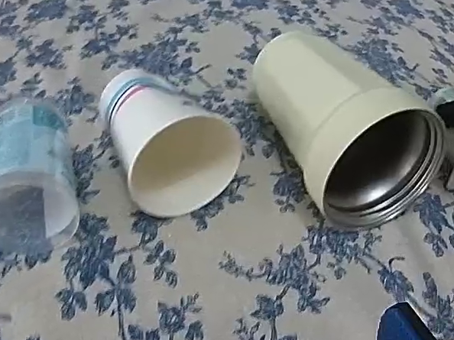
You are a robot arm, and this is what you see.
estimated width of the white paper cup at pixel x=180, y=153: 6 cm
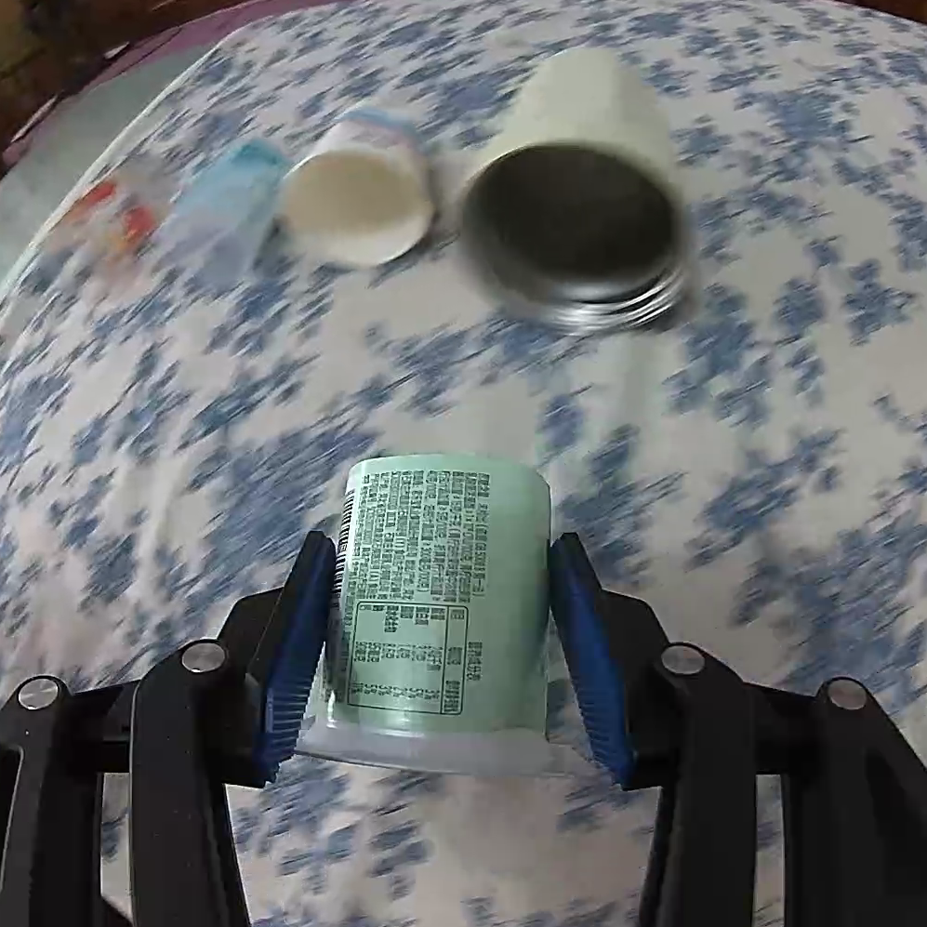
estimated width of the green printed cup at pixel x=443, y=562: 4 cm
